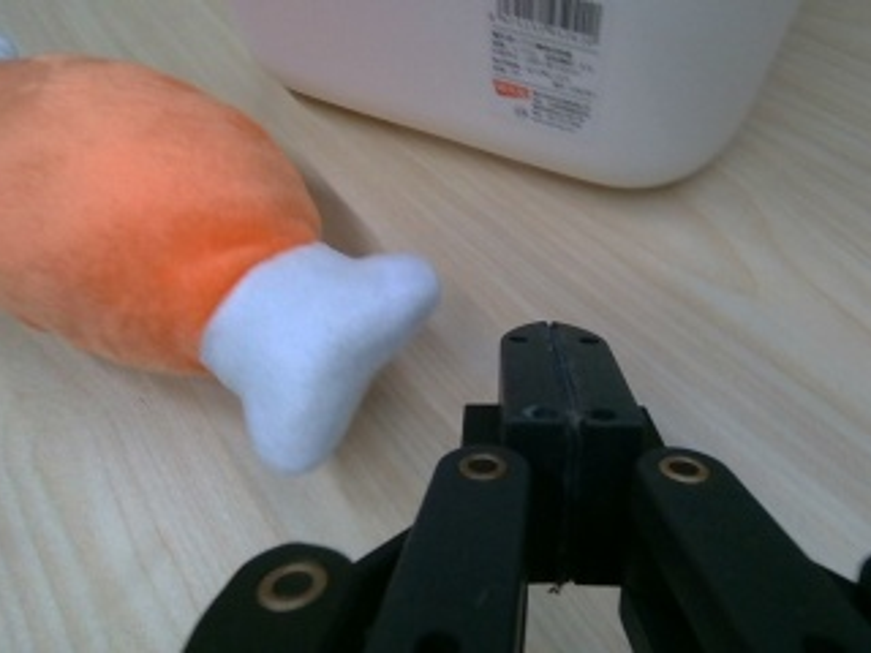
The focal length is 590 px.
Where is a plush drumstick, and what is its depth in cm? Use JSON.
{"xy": [118, 227], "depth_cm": 11.9}
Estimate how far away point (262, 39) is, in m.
0.177
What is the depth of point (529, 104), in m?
0.151
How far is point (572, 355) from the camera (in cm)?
9.3
